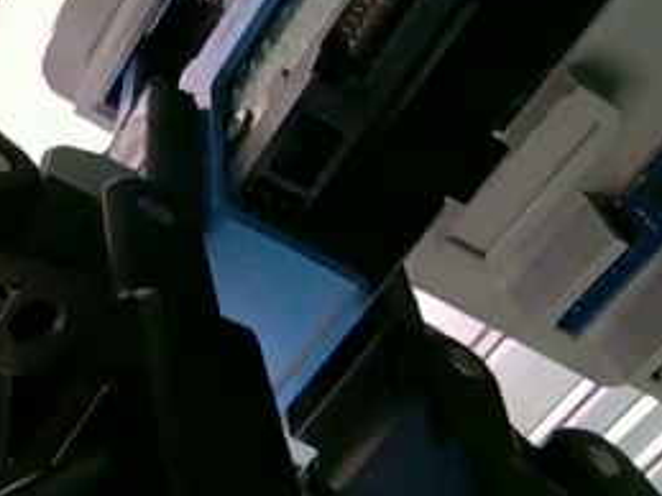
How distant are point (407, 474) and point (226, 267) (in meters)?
0.03

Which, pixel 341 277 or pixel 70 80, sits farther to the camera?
pixel 70 80

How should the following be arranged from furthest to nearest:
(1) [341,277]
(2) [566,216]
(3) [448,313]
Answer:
(3) [448,313] → (2) [566,216] → (1) [341,277]

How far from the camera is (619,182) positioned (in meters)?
0.29

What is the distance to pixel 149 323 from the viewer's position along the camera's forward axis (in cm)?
8.9

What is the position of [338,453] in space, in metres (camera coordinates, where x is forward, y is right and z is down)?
(0.130, 0.001, 0.026)

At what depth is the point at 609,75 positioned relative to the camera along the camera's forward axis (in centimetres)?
27.6

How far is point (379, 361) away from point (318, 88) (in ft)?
0.12

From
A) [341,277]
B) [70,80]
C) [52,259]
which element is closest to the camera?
[52,259]

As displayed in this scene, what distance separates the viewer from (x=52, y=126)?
0.893ft

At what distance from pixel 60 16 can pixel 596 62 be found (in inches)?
5.44

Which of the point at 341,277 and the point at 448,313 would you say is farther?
the point at 448,313

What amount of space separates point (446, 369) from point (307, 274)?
0.02 meters

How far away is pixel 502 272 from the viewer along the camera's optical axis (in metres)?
0.30

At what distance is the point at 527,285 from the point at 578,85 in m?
0.06

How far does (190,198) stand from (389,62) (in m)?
0.03

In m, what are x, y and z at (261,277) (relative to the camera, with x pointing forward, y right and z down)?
(0.125, -0.009, 0.004)

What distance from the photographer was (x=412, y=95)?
0.392 ft

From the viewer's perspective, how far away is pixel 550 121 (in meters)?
0.27

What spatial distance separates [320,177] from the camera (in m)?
0.12

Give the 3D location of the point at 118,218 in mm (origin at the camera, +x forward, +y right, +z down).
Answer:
(105, -22, -3)

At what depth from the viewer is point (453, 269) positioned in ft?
0.98
